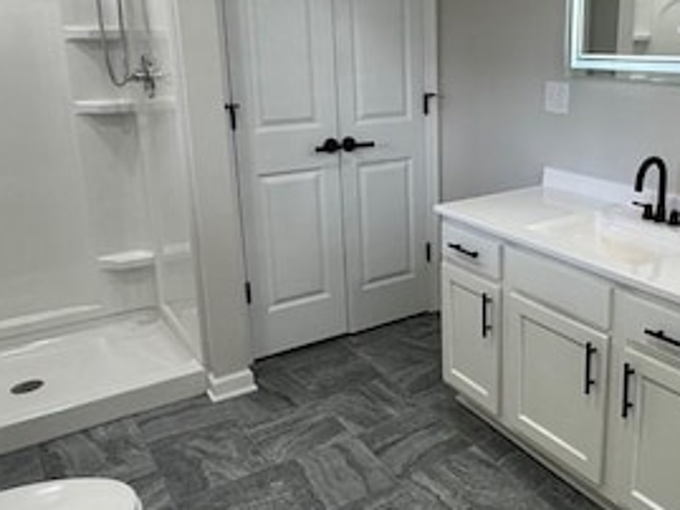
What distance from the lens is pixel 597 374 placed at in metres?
1.83

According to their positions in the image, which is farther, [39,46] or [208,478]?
[39,46]

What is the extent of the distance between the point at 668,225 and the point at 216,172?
5.60ft

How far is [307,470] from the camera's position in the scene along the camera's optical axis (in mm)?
2391

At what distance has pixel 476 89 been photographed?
2.94m

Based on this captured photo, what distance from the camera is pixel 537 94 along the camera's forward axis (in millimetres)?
2578

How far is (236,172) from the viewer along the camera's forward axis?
2875mm

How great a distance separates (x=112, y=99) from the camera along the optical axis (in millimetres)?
3334

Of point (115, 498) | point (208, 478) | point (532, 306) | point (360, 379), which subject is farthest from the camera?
point (360, 379)

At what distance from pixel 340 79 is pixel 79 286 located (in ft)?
5.30

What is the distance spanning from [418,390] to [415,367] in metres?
0.20

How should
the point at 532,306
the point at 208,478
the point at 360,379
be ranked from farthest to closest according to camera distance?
the point at 360,379, the point at 208,478, the point at 532,306

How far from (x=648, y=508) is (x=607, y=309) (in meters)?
0.56

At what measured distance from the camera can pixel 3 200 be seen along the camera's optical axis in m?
3.31

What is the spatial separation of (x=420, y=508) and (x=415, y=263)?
1518mm

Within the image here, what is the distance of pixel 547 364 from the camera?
6.64 ft

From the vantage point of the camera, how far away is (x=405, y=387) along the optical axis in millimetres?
2829

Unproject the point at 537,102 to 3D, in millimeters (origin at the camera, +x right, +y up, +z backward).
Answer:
(825, 632, -2588)

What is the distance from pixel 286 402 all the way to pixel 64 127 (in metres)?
1.65

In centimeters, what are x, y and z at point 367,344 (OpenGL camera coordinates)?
(17, -42, -325)

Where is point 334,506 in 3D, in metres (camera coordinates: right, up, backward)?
(0.02, -0.78, -2.21)

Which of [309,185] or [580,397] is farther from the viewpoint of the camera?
[309,185]

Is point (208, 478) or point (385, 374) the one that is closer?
point (208, 478)
